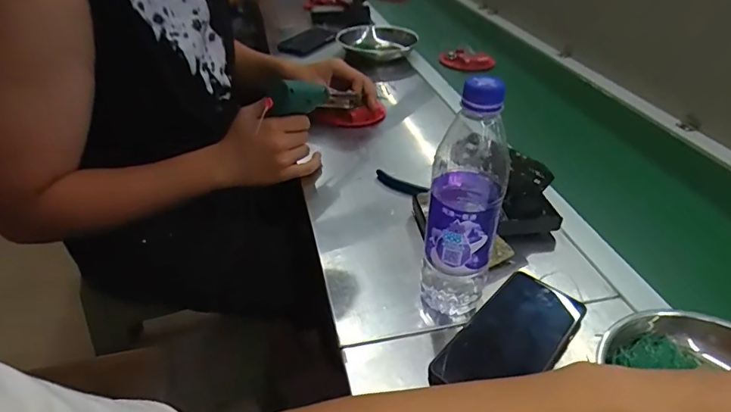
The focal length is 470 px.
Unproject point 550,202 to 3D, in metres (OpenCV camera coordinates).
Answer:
(0.223, -0.004, 0.571)

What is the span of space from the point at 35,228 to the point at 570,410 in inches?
26.19

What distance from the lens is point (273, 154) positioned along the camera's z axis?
0.651 meters

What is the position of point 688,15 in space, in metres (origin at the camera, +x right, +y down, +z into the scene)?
(0.642, -0.378, 0.941)

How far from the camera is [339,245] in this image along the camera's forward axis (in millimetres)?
868

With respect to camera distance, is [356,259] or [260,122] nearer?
[260,122]

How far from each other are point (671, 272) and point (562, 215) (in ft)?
2.048

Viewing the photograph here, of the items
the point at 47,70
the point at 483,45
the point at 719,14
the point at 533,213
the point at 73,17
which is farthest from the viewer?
the point at 483,45

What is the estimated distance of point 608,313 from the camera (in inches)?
18.87

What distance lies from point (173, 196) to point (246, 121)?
0.147 metres

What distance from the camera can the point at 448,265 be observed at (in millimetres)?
429

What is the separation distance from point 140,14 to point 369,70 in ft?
1.863

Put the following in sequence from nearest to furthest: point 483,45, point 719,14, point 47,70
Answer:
point 47,70
point 719,14
point 483,45

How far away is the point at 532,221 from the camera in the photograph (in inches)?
22.35

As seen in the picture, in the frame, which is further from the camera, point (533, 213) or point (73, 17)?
point (73, 17)

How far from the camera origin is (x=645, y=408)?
297mm

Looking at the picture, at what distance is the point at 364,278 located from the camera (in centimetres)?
92.0

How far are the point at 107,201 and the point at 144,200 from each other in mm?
47

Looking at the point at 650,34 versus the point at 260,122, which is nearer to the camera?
the point at 260,122

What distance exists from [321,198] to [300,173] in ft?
0.431

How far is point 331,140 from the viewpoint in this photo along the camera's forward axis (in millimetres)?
822

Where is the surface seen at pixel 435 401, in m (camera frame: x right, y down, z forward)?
(0.048, 0.135, 0.327)

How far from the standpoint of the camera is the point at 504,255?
1.740 ft
